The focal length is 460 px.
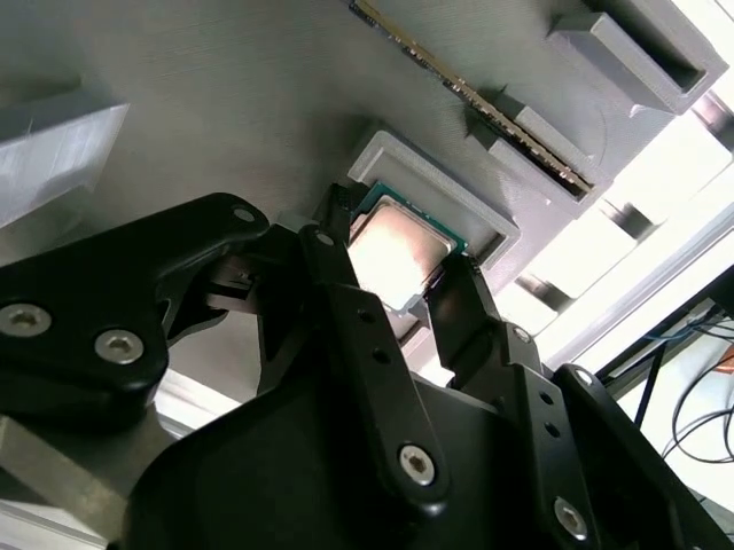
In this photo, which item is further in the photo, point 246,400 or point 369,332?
point 246,400

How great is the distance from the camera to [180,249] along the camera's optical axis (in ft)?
0.292

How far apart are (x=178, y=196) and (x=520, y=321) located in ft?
0.456

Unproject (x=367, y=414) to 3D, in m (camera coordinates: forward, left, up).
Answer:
(0.067, 0.000, -0.021)

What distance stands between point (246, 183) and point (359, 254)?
45 millimetres

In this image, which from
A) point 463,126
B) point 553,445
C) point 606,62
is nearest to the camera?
point 553,445

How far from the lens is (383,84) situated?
13.6cm

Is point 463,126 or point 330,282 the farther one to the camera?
point 463,126

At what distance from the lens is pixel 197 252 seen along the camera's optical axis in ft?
0.297

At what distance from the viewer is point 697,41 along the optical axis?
10.9 centimetres

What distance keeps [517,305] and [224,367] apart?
12.4 cm

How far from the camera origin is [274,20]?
12.8 cm

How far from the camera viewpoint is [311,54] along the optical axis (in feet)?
0.435

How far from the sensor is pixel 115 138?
0.476 feet

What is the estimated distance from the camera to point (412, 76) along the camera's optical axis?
135mm

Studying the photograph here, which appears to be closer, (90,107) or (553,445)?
(553,445)

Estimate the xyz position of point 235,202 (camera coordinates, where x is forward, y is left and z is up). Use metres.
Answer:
(0.112, 0.032, 0.017)

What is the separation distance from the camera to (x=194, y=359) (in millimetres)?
191

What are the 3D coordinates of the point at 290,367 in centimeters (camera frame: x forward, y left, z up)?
(9.5, 1.6, -2.0)

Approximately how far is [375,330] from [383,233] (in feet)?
0.206

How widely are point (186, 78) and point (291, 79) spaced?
0.105 ft

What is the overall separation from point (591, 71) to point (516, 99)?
2.2 cm

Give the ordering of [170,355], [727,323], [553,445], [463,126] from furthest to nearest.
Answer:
[727,323] → [170,355] → [463,126] → [553,445]
